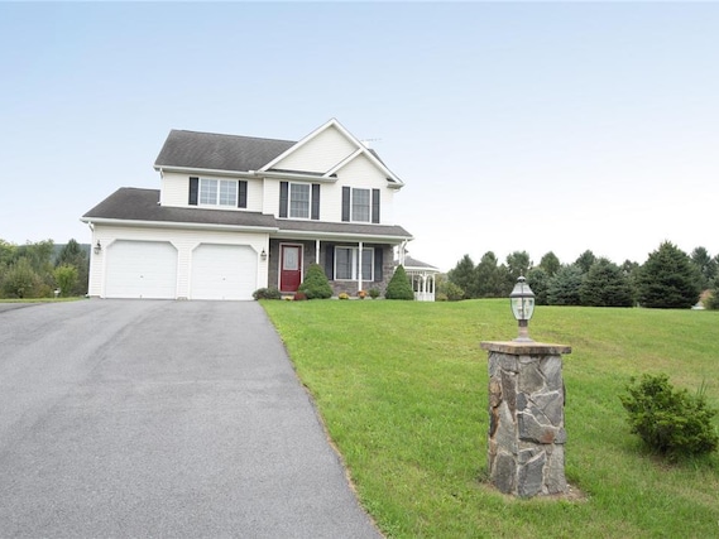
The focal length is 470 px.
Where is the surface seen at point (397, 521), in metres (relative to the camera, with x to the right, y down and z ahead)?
(0.31, 2.08, 3.86)

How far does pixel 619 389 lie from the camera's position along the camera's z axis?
8015mm

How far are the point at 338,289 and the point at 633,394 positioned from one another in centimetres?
1730

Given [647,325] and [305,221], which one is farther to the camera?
[305,221]

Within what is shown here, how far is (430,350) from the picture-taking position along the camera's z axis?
34.3 feet

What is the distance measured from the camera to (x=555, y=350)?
443cm

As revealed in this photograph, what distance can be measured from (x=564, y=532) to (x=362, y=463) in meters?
1.96

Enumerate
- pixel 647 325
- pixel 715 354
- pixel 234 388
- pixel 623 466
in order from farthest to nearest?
pixel 647 325 > pixel 715 354 > pixel 234 388 > pixel 623 466

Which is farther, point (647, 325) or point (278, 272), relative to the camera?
point (278, 272)

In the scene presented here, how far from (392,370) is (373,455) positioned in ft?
11.2

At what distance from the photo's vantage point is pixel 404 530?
374 centimetres

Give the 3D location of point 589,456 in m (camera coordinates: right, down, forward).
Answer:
(2.64, 2.15, 5.39)

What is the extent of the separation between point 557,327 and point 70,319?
13.4m

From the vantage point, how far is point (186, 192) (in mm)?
22237

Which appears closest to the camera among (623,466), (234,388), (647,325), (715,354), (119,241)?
(623,466)

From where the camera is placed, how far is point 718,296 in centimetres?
2160

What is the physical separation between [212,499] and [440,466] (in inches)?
88.7

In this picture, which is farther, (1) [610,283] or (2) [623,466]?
(1) [610,283]

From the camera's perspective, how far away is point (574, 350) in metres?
10.8

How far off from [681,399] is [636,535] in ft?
7.86

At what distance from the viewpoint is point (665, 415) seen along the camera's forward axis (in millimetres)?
5318

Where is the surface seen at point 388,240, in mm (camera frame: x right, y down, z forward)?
(1388, -1395, 22518)

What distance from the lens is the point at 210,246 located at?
20.6 meters
